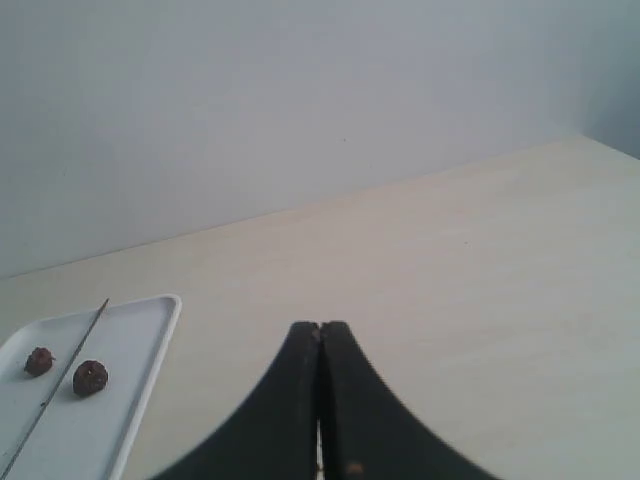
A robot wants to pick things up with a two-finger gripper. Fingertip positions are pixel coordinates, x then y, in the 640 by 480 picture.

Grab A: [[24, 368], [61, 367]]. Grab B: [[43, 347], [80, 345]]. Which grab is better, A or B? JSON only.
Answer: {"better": "A", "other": "misses"}

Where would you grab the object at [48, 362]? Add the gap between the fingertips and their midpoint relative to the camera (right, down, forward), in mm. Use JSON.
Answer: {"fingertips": [[26, 387], [56, 350]], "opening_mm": 48, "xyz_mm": [-263, 142, 475]}

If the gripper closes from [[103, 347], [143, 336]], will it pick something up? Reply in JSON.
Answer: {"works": false, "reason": "misses"}

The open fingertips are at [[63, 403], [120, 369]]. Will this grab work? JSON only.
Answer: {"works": true}

